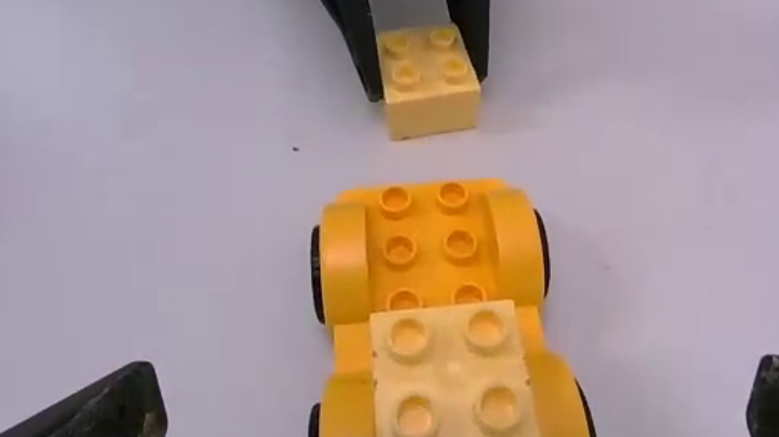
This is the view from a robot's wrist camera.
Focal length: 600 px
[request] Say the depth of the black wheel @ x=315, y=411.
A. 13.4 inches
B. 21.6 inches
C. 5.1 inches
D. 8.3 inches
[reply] C. 5.1 inches
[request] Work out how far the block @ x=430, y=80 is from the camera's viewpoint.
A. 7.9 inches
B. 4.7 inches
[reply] A. 7.9 inches
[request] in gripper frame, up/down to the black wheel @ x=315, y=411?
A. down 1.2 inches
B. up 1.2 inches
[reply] A. down 1.2 inches
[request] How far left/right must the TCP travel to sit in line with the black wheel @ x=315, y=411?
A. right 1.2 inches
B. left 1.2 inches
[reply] B. left 1.2 inches
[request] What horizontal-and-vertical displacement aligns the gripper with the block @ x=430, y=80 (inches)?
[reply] left 0.4 inches, up 0.5 inches
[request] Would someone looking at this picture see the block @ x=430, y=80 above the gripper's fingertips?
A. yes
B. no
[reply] A. yes
